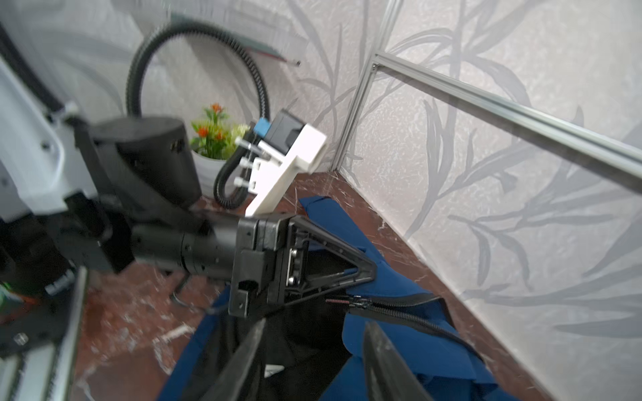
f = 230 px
> What is the lateral distance, with direction, from the gripper tips to the black zipper at 378,308 (millimetres)?
Right: 54 mm
> From the tips of the fingers, how far forward along the approach axis is the black zipper at 378,308 (millimetres)?
64 mm
